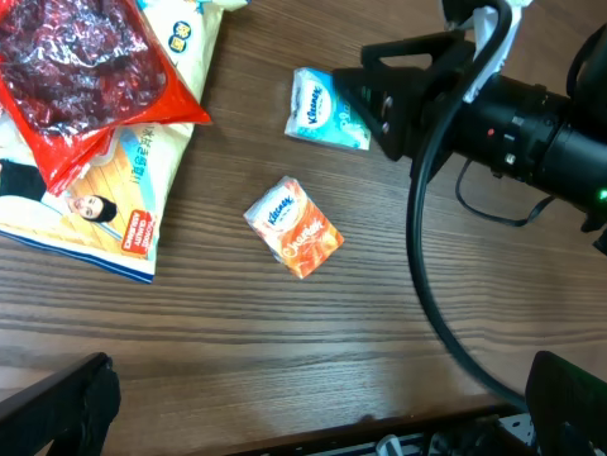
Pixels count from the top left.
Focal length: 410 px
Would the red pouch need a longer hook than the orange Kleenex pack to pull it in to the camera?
no

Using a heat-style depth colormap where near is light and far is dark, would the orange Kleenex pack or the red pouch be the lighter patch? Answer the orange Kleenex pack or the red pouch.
the red pouch

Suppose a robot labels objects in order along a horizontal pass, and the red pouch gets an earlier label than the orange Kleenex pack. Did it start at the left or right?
left

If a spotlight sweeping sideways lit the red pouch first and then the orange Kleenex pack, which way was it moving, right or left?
right

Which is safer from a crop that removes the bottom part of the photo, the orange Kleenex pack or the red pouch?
the red pouch

